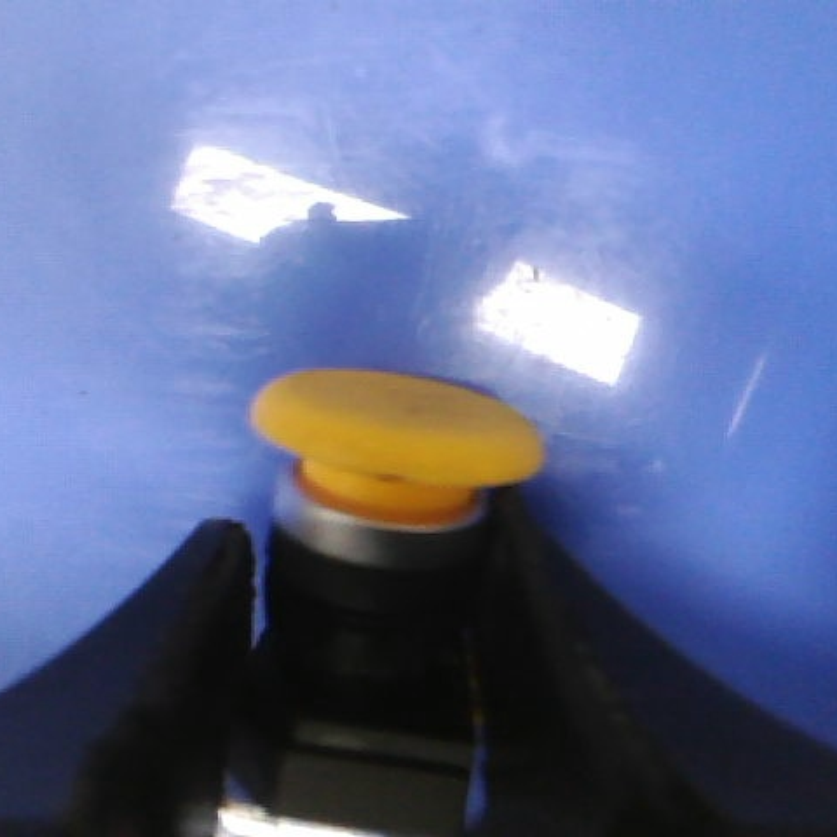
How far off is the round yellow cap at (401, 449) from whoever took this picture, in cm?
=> Maybe 11 cm.
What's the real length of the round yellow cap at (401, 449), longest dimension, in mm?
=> Looks like 41 mm.
